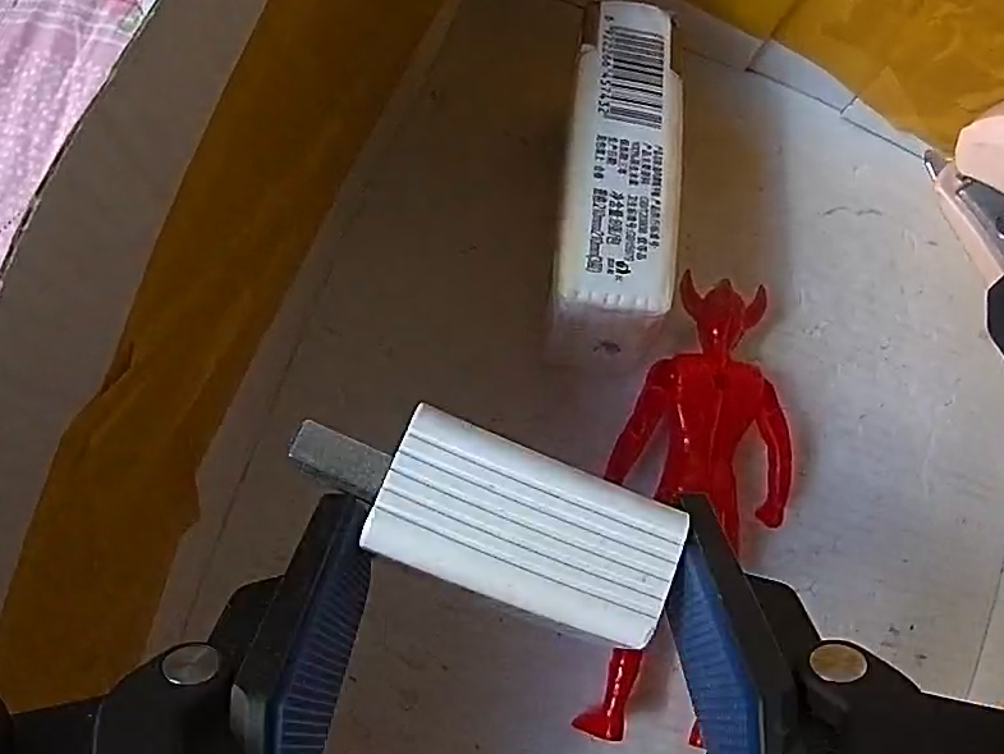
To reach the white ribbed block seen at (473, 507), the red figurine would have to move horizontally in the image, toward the left.
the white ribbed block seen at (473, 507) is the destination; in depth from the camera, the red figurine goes closer
